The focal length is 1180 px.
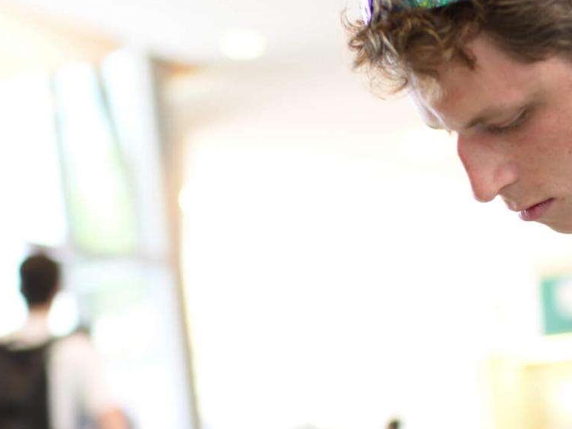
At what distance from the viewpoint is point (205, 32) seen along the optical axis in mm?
6560

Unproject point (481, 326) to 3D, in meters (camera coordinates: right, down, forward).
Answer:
(1.93, 1.11, 11.53)

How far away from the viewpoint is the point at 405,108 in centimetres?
711

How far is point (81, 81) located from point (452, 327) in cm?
538

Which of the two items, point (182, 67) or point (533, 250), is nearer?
point (182, 67)

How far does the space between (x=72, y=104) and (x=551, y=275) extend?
5576 millimetres

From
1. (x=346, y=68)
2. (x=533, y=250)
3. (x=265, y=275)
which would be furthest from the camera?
(x=533, y=250)

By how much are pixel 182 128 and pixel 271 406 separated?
7.70 ft

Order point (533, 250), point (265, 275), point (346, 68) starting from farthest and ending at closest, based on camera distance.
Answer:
point (533, 250), point (265, 275), point (346, 68)

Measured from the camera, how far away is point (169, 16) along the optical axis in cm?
639

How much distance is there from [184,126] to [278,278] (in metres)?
1.93

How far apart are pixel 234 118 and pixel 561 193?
6.65m

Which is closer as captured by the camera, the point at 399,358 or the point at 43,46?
the point at 43,46

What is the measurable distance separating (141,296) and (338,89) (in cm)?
177

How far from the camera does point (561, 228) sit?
1040 mm

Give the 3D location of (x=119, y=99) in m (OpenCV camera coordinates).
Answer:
(-1.01, -0.70, 7.39)

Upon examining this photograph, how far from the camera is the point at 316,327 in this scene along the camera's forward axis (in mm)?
9713

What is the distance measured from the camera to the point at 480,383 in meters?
11.6

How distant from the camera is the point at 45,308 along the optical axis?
14.0ft

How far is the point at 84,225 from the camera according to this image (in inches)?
288

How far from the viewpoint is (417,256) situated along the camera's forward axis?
11030 mm

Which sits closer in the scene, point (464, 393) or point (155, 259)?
point (155, 259)

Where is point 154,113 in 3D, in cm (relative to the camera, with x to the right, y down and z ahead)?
(-79, -60, 732)
